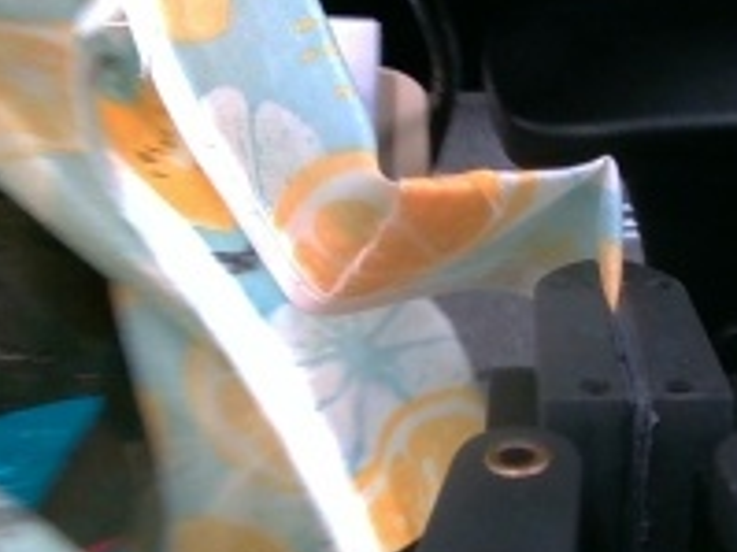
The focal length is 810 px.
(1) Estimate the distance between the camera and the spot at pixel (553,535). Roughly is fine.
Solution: 60mm
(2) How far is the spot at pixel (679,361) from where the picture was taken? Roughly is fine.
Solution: 82mm
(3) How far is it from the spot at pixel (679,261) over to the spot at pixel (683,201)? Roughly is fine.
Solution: 36mm
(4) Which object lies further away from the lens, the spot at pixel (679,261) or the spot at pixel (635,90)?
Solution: the spot at pixel (679,261)
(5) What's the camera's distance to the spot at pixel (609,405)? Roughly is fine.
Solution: 77mm
